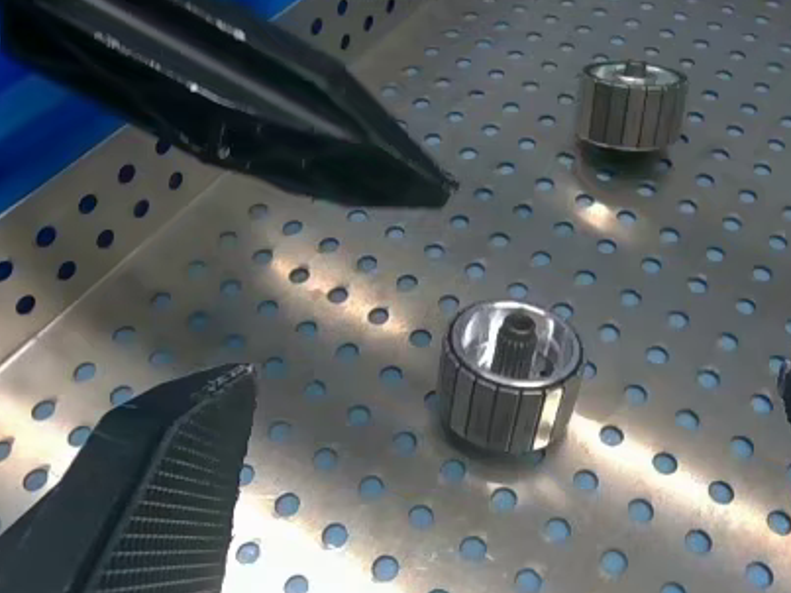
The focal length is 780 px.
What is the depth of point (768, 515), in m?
0.214
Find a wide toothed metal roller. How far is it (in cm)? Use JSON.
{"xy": [632, 103], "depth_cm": 27.6}
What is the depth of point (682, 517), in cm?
21.3
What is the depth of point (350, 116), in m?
0.129
